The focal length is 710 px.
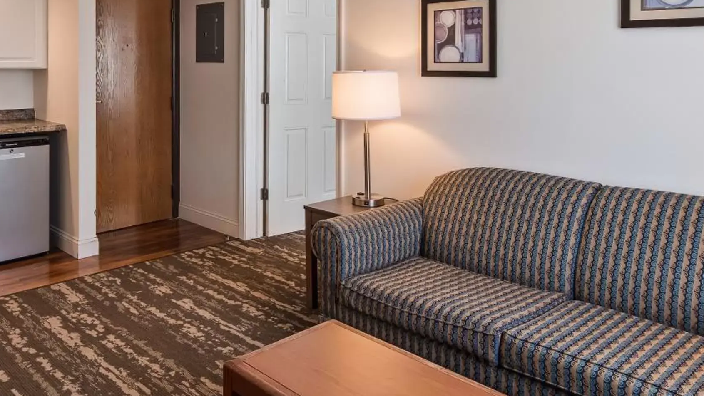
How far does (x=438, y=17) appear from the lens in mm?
3850

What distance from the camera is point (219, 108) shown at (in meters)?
5.44

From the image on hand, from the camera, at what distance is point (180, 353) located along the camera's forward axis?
10.5 feet

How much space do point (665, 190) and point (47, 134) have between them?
3.82 metres

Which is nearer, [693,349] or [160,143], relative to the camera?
[693,349]

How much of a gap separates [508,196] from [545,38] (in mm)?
755

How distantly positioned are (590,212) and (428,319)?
839 mm

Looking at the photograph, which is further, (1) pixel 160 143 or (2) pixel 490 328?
(1) pixel 160 143

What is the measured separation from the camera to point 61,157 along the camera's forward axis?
489 cm

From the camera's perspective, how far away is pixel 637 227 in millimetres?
2885

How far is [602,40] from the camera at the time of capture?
3247 mm

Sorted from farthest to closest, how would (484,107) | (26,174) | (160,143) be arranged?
(160,143)
(26,174)
(484,107)

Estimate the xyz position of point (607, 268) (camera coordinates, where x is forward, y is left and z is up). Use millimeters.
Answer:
(2887, -982, -280)

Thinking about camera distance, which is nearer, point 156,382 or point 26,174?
point 156,382

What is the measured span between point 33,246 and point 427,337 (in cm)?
315

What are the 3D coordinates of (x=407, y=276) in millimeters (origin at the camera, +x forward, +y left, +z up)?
(3149, -239, -350)

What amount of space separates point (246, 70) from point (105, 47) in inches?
46.2

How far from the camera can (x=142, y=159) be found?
5718mm

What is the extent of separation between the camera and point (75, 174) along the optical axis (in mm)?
4730

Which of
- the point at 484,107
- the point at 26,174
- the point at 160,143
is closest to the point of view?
the point at 484,107

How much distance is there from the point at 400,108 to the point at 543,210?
118cm

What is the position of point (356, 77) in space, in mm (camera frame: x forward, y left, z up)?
(3816, -16, 635)

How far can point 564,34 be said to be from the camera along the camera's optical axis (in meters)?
3.37
